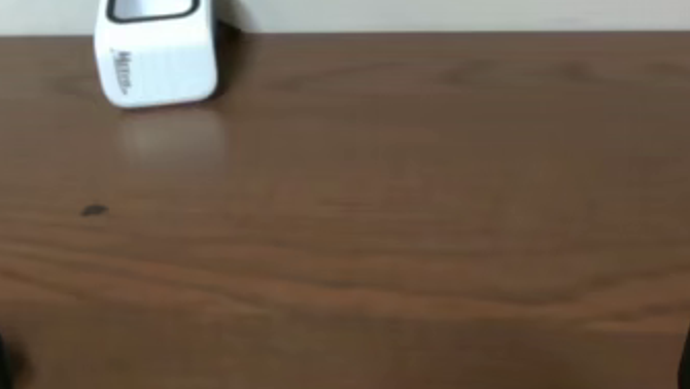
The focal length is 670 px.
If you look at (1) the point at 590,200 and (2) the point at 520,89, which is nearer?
(1) the point at 590,200

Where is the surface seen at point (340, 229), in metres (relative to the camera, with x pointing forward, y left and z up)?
(0.382, 0.002, -0.019)

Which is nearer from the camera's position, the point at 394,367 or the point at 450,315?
the point at 394,367

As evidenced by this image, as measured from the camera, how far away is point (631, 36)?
1.859 ft

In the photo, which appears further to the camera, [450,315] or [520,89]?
[520,89]

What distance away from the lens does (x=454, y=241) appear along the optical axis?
36.8cm

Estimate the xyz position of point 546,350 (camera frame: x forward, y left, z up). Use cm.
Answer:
(30.6, -9.0, -6.9)

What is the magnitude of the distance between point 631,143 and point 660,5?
0.637 ft

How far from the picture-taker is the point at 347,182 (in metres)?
0.419

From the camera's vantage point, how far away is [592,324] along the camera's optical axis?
31.7 centimetres

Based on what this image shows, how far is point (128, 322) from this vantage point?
0.334m

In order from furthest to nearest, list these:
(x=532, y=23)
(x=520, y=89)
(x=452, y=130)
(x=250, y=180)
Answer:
1. (x=532, y=23)
2. (x=520, y=89)
3. (x=452, y=130)
4. (x=250, y=180)

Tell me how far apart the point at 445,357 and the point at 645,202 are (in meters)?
0.164

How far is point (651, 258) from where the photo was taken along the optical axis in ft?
1.148

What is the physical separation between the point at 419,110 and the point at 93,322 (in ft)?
0.870

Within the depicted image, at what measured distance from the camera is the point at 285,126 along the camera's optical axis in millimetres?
478

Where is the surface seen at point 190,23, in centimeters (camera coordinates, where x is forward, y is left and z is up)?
(48.2, 11.4, 12.6)

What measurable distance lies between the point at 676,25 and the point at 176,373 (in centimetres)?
49.8

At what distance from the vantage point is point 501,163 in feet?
1.398

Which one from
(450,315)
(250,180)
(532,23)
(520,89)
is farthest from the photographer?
(532,23)

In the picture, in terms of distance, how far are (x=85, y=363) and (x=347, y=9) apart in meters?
0.392

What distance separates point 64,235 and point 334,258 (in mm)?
161

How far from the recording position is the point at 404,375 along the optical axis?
300 millimetres
